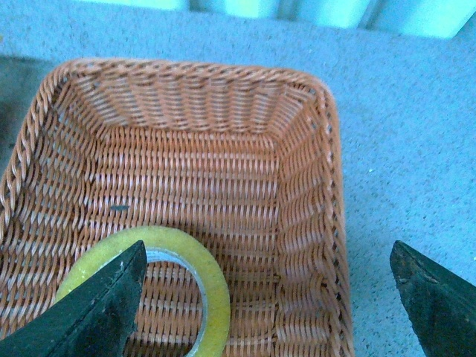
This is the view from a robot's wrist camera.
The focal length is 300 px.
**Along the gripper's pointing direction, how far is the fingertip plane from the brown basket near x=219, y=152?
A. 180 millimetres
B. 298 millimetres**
A

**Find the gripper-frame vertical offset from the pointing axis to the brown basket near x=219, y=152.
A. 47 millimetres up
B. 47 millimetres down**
B

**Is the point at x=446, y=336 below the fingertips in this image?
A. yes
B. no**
A

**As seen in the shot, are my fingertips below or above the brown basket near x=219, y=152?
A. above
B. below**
B

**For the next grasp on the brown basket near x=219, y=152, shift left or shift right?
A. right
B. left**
B

